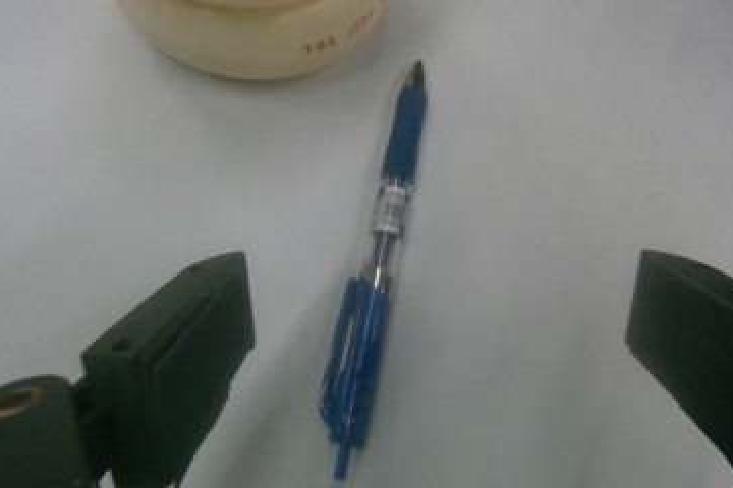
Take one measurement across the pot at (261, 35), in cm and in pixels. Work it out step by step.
Actual span ≈ 7.3 cm
Edges: (149, 40), (363, 40)
Span in pixels = 363 - 149 = 214 px
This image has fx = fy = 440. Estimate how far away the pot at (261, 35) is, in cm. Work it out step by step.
Depth = focal length × actual span / span in pixels = 440 × 7.3 / 214 = 15.0 cm
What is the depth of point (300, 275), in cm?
14.7
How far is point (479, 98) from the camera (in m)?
0.181
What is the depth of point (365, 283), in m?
0.142
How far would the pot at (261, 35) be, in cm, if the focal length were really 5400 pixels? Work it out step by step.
Depth = focal length × actual span / span in pixels = 5400 × 7.3 / 214 = 184.2 cm
